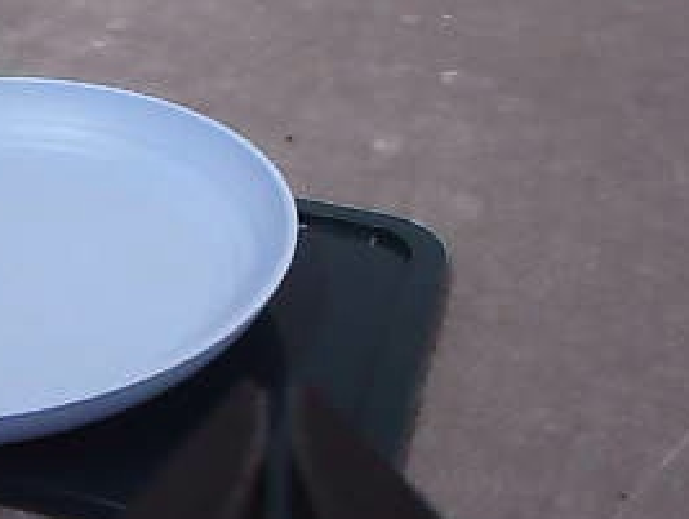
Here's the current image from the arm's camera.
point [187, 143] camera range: 16.5 in.
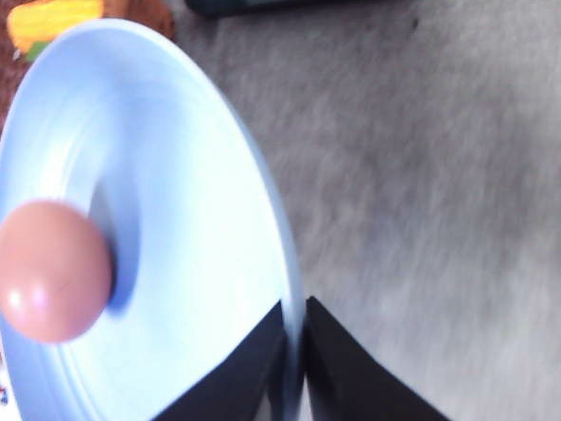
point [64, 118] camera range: 7.3 in.
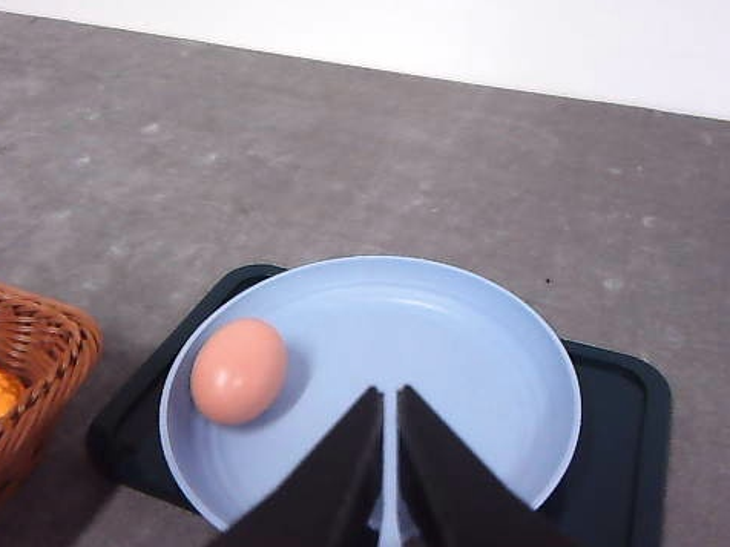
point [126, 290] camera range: 17.7 in.
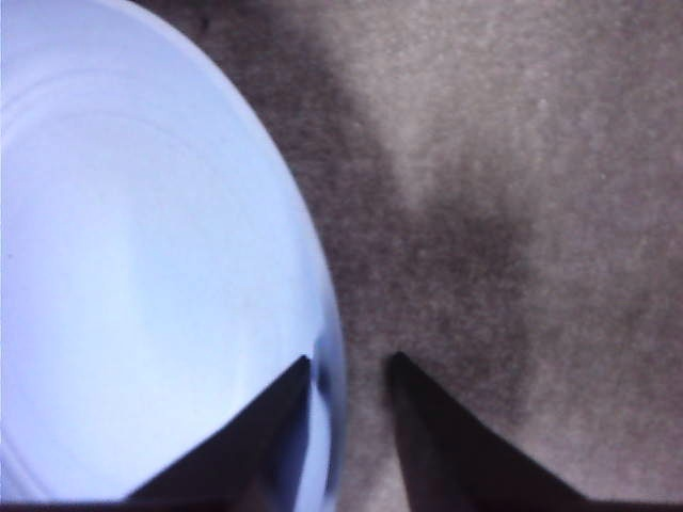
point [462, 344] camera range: 4.6 in.
